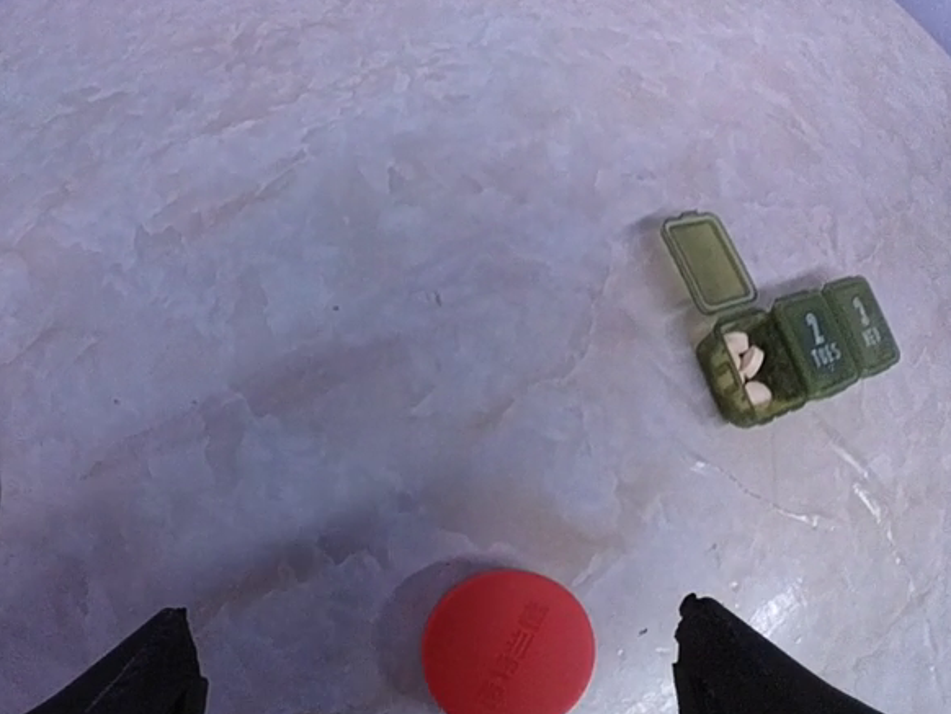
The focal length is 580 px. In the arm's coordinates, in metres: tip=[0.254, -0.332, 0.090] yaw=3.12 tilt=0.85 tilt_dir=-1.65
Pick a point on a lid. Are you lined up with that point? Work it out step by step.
Lid: at (510, 641)
Where the gripper would land if lowered vertically: (424, 620)
Gap right in the picture ≈ 0.025 m
Gap up in the picture ≈ -0.007 m
Picture right, in the arm's axes = (cos(yaw), sin(yaw)) = (cos(3.12), sin(3.12)) = (-1.000, 0.022)
Picture up, in the arm's axes = (-sin(yaw), cos(yaw)) = (-0.022, -1.000)
Move = gap right × picture right + gap up × picture up = 0.025 × (-1.000, 0.022) + (-0.007) × (-0.022, -1.000) = (-0.025, 0.008) m
Target = tip + move = (0.254, -0.332) + (-0.025, 0.008) = (0.229, -0.324) m
Distance to move = √((-0.025)² + 0.008²) = 0.026 m
Lined up (within 0.02 m)? 0.026 ≥ 0.02, so no
